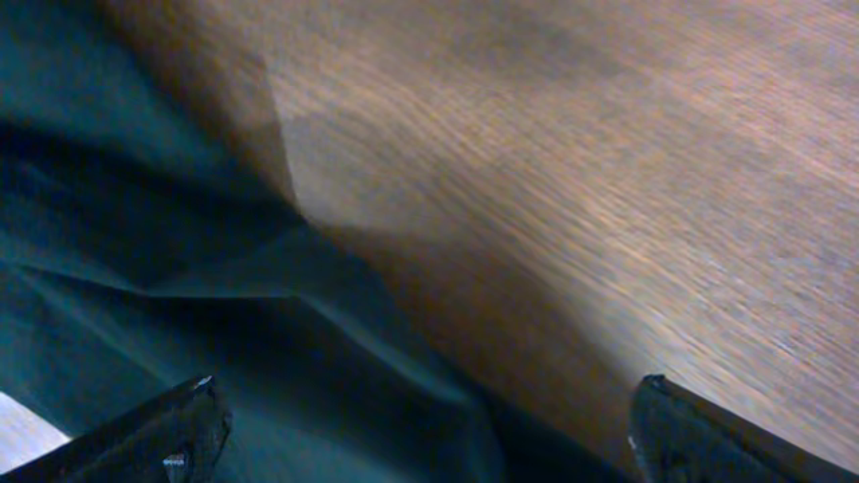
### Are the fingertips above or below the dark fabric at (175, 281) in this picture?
Below.

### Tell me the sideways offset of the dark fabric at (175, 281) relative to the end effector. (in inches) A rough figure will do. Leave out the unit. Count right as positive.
-5

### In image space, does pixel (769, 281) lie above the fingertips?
Yes.

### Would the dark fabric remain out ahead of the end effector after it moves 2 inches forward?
Yes.

